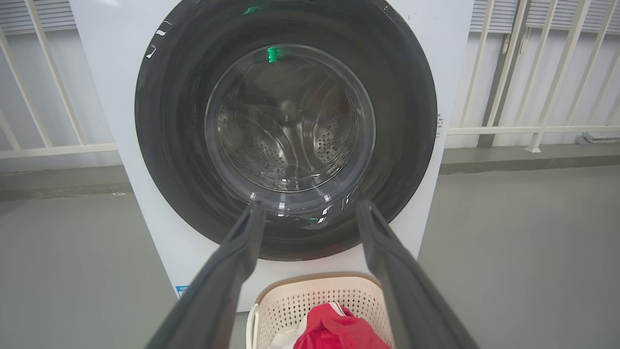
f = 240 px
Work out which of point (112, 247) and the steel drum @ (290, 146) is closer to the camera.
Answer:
The steel drum @ (290, 146).
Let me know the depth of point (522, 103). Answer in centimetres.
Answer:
Approximately 147.7 centimeters.
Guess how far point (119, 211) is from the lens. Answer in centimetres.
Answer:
Approximately 111.9 centimeters.
